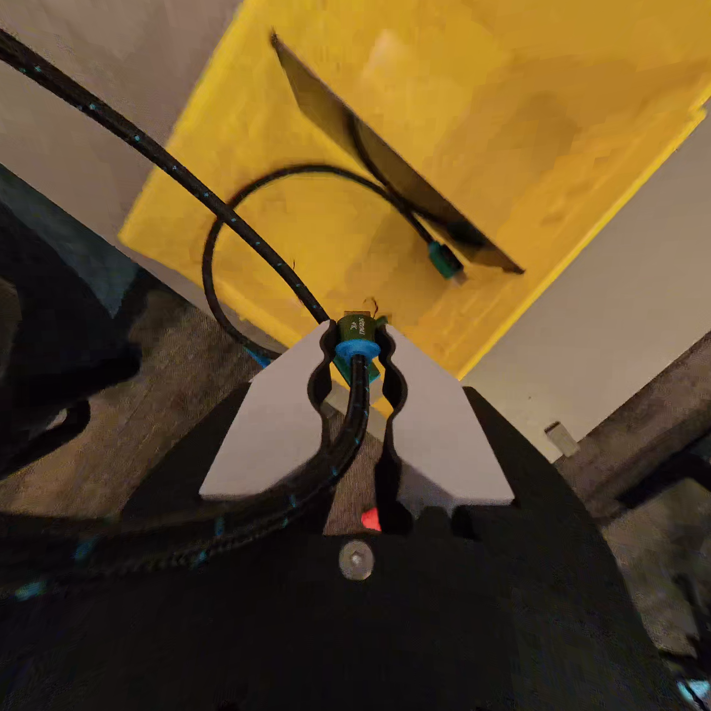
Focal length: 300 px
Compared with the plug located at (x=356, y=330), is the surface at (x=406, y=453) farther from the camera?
no
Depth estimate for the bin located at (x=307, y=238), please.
10.3 inches
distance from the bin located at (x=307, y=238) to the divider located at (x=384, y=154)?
3.8 inches
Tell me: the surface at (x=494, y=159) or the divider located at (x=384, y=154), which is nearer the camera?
the divider located at (x=384, y=154)
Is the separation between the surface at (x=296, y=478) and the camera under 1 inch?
no
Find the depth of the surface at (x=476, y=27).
8.7 inches
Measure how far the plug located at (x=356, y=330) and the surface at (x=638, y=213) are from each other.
12.2 inches
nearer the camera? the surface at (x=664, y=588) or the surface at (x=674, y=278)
the surface at (x=674, y=278)
